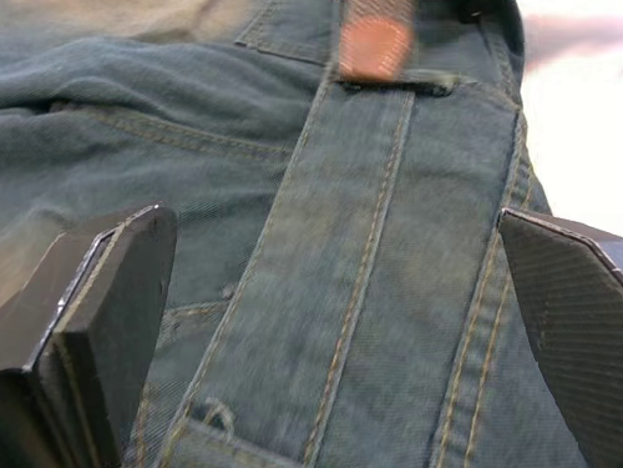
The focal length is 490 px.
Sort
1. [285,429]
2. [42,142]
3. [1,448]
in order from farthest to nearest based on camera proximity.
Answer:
[42,142] > [285,429] > [1,448]

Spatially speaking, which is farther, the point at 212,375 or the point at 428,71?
the point at 428,71

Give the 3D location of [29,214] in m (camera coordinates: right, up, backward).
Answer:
(-0.116, 0.008, -0.198)

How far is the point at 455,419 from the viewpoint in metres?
0.153

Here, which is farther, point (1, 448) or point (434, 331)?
point (434, 331)

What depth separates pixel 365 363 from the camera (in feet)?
0.527

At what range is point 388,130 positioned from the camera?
0.214m

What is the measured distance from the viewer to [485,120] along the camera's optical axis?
21.5 centimetres

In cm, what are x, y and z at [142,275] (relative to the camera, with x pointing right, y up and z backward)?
(-2.7, -0.7, -7.9)

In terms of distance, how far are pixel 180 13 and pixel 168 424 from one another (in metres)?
0.230

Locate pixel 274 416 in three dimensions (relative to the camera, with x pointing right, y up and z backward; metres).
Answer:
(-0.011, -0.055, -0.149)

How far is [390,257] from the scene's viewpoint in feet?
0.596

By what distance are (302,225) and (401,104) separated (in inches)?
3.03

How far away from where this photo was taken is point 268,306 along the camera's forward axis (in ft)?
0.555

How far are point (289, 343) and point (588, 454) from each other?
3.94 inches

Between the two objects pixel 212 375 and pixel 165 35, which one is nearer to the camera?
pixel 212 375

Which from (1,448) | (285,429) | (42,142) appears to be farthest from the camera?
(42,142)

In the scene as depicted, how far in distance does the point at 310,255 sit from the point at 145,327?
0.106 m

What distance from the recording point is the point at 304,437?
14.6 cm

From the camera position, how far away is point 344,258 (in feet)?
0.593

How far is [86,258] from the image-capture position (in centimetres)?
6.8

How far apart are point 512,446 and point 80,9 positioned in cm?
31.7

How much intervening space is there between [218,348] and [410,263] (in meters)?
0.074
